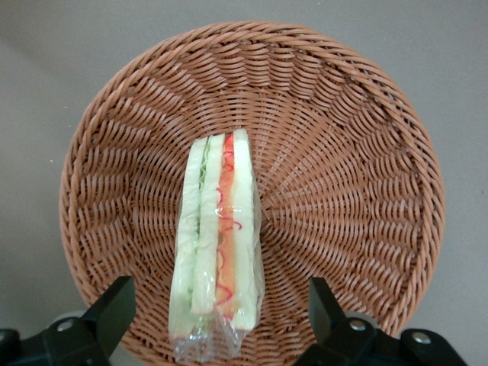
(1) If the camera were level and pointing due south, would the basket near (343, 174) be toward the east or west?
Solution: West.
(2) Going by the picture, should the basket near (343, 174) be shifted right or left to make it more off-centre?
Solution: Right.
